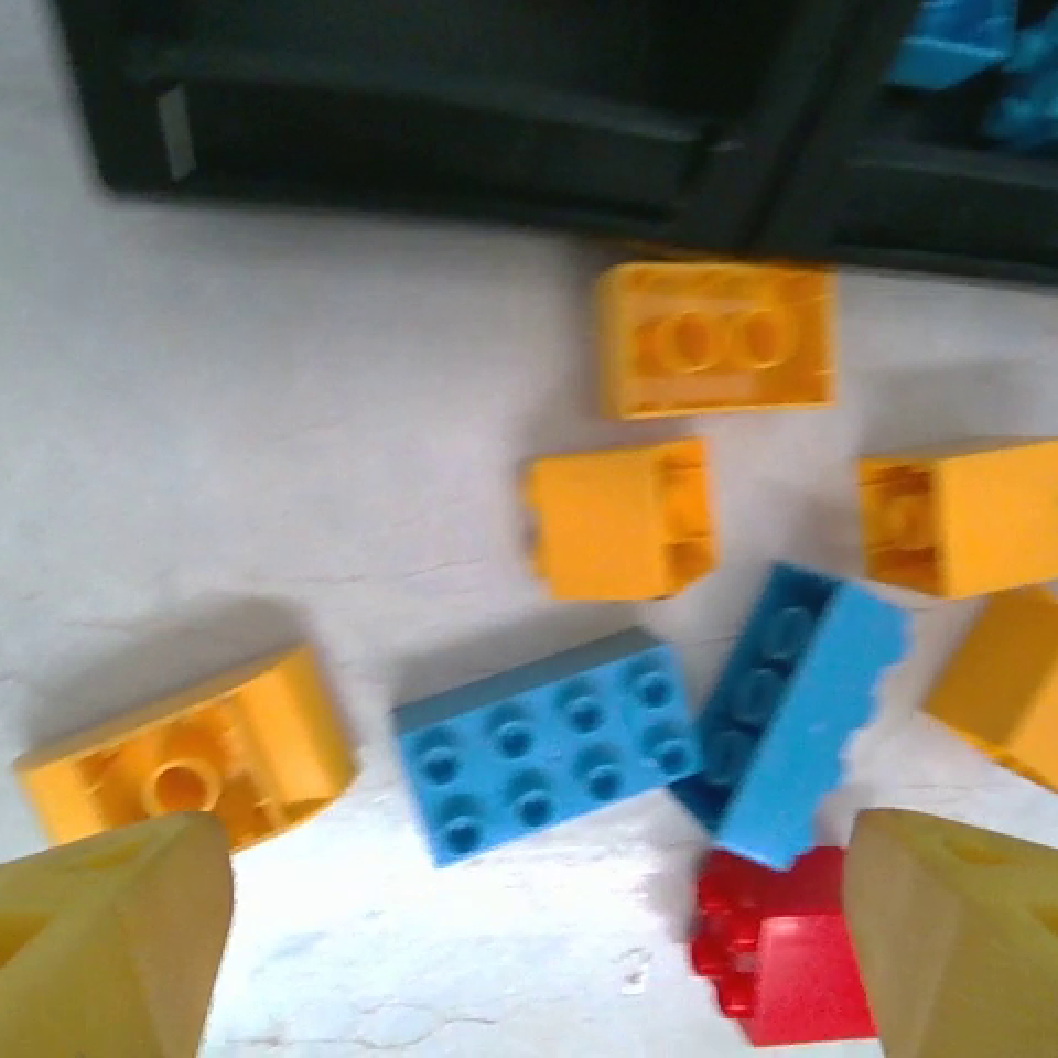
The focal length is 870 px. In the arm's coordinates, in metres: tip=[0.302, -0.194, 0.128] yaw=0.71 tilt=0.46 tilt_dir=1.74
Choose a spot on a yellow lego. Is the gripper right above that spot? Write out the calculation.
Yellow lego: pixel (245, 748)
Where the gripper would land: (415, 657)
Offset right in the image ≈ -0.037 m
Offset up in the image ≈ -0.012 m
Image right, in the arm's axes = (cos(yaw), sin(yaw)) = (cos(0.71), sin(0.71)) = (0.758, 0.652)
Image up, in the arm's axes = (-sin(yaw), cos(yaw)) = (-0.652, 0.758)
Move = offset right · image right + offset up · image up = -0.037 · (0.758, 0.652) + (-0.012) · (-0.652, 0.758) = (-0.020, -0.033) m
Goal = tip + move = (0.302, -0.194) + (-0.020, -0.033) = (0.282, -0.227) m
Length of the move = √((-0.020)² + (-0.033)²) = 0.039 m
Lined up (within 0.02 m)? 0.039 ≥ 0.02, so no
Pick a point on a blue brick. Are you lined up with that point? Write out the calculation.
Blue brick: pixel (510, 754)
Where the gripper would land: (415, 657)
Offset right in the image ≈ 0.017 m
Offset up in the image ≈ -0.017 m
Image right, in the arm's axes = (cos(yaw), sin(yaw)) = (cos(0.71), sin(0.71)) = (0.758, 0.652)
Image up, in the arm's axes = (-sin(yaw), cos(yaw)) = (-0.652, 0.758)
Move = offset right · image right + offset up · image up = 0.017 · (0.758, 0.652) + (-0.017) · (-0.652, 0.758) = (0.024, -0.002) m
Goal = tip + move = (0.302, -0.194) + (0.024, -0.002) = (0.326, -0.196) m
Length of the move = √(0.024² + (-0.002)²) = 0.024 m
Lined up (within 0.02 m)? 0.024 ≥ 0.02, so no
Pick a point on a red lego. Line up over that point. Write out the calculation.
Red lego: pixel (770, 942)
Where the gripper would land: (415, 657)
Offset right in the image ≈ 0.073 m
Offset up in the image ≈ -0.062 m
Image right, in the arm's axes = (cos(yaw), sin(yaw)) = (cos(0.71), sin(0.71)) = (0.758, 0.652)
Image up, in the arm's axes = (-sin(yaw), cos(yaw)) = (-0.652, 0.758)
Move = offset right · image right + offset up · image up = 0.073 · (0.758, 0.652) + (-0.062) · (-0.652, 0.758) = (0.096, 0.001) m
Goal = tip + move = (0.302, -0.194) + (0.096, 0.001) = (0.398, -0.193) m
Length of the move = √(0.096² + 0.001²) = 0.096 m
Lined up already (within 0.02 m)? 0.096 ≥ 0.02, so no
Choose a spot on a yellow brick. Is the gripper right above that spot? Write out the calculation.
Yellow brick: pixel (966, 519)
Where the gripper would land: (415, 657)
Offset right in the image ≈ 0.117 m
Offset up in the image ≈ 0.032 m
Image right, in the arm's axes = (cos(yaw), sin(yaw)) = (cos(0.71), sin(0.71)) = (0.758, 0.652)
Image up, in the arm's axes = (-sin(yaw), cos(yaw)) = (-0.652, 0.758)
Move = offset right · image right + offset up · image up = 0.117 · (0.758, 0.652) + 0.032 · (-0.652, 0.758) = (0.068, 0.101) m
Goal = tip + move = (0.302, -0.194) + (0.068, 0.101) = (0.370, -0.093) m
Length of the move = √(0.068² + 0.101²) = 0.122 m
Lined up (within 0.02 m)? 0.122 ≥ 0.02, so no
